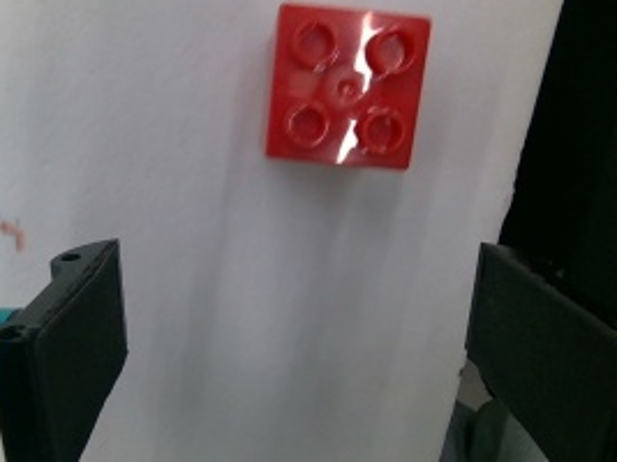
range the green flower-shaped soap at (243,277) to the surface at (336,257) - not in view
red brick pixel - (352,88)
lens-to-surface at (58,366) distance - 6.9 centimeters
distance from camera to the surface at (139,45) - 13.8 centimeters
